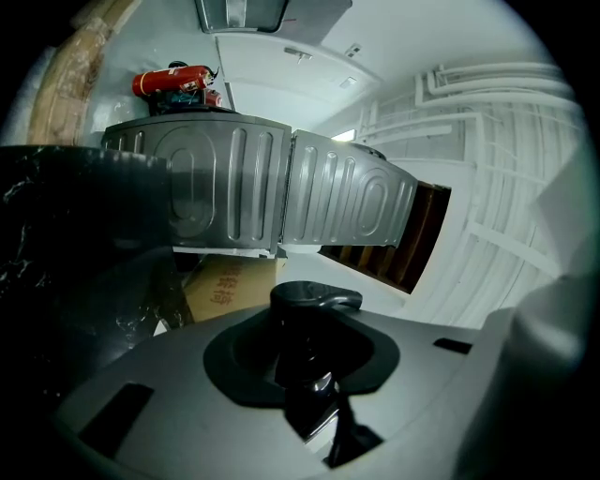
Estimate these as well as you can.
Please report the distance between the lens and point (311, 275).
173.2 cm
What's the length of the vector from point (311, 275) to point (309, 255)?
47.8 cm
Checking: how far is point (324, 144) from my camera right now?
49.5 cm
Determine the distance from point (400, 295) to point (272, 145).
200.6 cm
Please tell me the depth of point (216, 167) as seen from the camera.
42.2 cm
